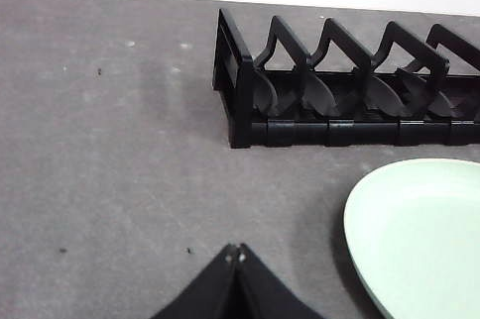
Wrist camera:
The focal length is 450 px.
the green plate at x=456, y=258 horizontal side vs hand: right
